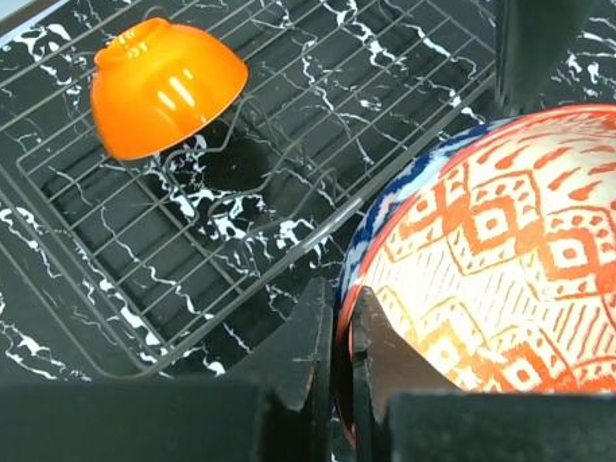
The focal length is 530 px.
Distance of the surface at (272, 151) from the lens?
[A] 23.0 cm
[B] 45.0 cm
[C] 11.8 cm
B
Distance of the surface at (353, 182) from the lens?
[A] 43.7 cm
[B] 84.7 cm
A
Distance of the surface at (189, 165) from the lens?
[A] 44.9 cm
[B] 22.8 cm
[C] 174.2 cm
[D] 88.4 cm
A
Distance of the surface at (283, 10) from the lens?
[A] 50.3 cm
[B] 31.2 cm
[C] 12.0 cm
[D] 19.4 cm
A
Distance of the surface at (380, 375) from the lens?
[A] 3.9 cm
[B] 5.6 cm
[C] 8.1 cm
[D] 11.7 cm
C
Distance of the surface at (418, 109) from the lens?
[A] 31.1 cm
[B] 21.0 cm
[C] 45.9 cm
C
